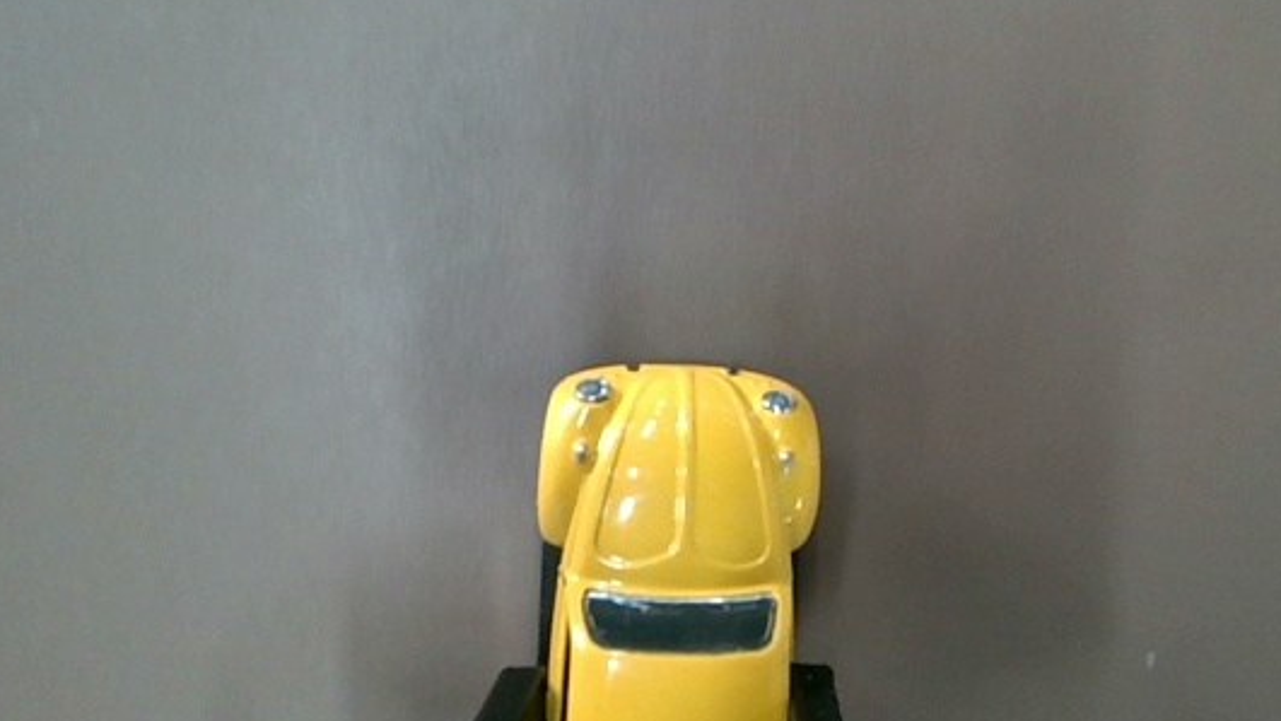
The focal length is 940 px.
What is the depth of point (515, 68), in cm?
16.2
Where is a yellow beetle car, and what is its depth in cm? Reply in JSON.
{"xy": [679, 473], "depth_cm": 14.0}
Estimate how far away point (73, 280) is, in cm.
15.6
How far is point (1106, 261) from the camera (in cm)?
17.4
